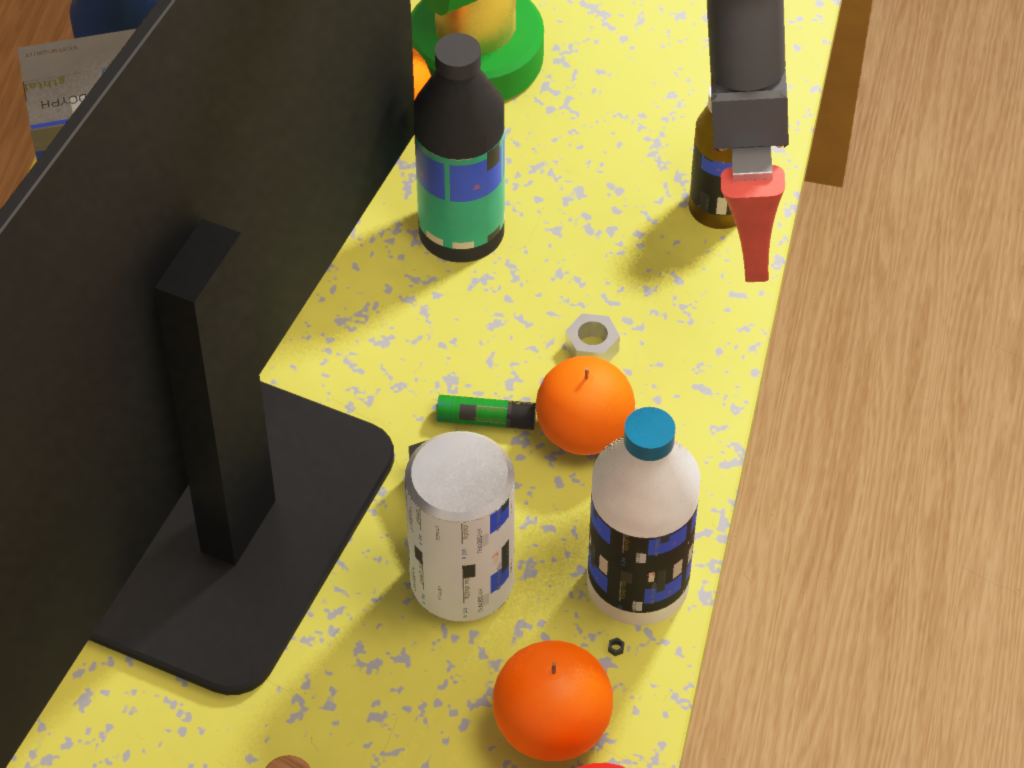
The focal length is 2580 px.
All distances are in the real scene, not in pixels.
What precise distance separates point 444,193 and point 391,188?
10.6 centimetres

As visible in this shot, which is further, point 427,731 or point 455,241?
point 455,241

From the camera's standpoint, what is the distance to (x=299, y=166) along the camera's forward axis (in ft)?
5.18

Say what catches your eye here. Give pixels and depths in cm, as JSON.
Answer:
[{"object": "monitor", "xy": [177, 346], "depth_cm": 146.7}]

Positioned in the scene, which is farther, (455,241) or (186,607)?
(455,241)

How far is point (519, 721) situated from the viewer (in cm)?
152.8

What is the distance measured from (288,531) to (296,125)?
0.27 metres

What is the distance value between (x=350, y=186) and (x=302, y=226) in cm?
7.0

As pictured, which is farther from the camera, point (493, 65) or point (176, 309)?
point (493, 65)

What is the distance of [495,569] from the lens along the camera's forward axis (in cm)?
158.9

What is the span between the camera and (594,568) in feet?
5.27

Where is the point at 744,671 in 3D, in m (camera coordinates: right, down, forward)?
(0.225, 0.278, 2.498)

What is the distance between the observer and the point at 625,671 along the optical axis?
1.61 meters

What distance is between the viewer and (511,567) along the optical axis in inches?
63.56

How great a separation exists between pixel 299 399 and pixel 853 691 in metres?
0.94

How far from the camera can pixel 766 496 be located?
103.13 inches

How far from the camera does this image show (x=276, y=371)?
1745mm

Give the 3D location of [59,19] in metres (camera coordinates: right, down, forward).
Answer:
(-0.449, -0.362, 2.564)
